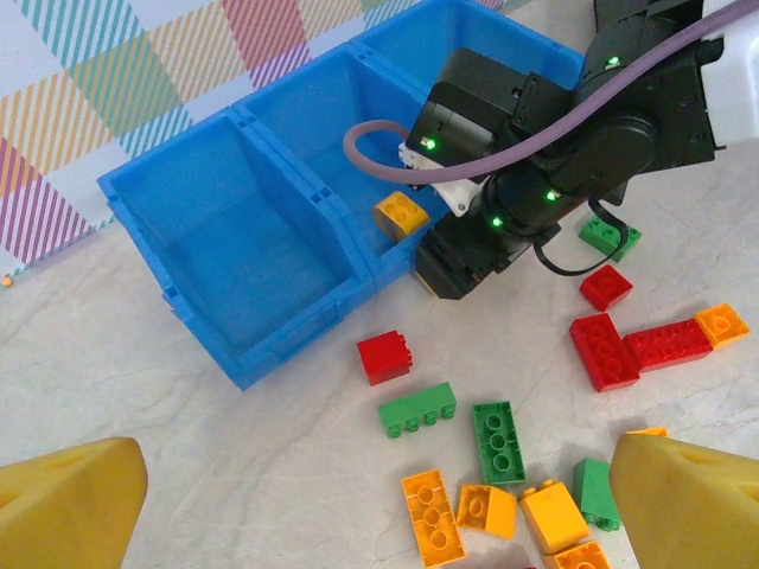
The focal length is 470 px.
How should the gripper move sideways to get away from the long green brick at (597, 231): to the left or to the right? left
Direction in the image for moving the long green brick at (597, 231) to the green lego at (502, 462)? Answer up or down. down
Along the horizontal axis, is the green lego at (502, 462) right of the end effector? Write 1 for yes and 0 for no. 1
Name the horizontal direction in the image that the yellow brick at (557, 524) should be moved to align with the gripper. left
